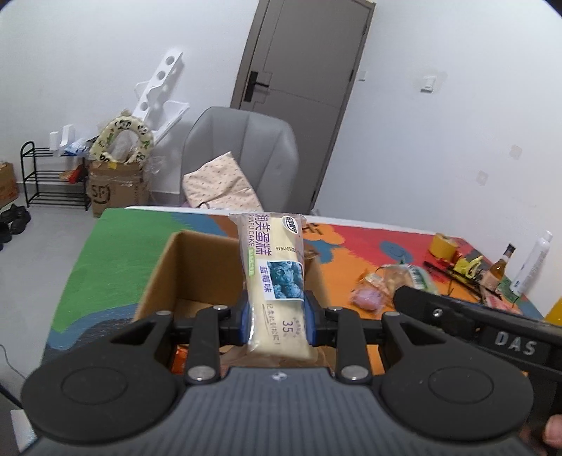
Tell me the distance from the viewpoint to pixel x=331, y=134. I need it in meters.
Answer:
I'd say 1.99 m.
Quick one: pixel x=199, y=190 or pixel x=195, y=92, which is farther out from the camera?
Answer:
That would be pixel x=195, y=92.
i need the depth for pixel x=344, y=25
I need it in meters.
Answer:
Somewhere near 1.49 m.
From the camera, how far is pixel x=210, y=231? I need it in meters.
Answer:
0.46 m, roughly.
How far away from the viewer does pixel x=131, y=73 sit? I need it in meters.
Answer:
Pixel x=131, y=73 sits about 1.33 m away.
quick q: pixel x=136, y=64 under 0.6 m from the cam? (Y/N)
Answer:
N
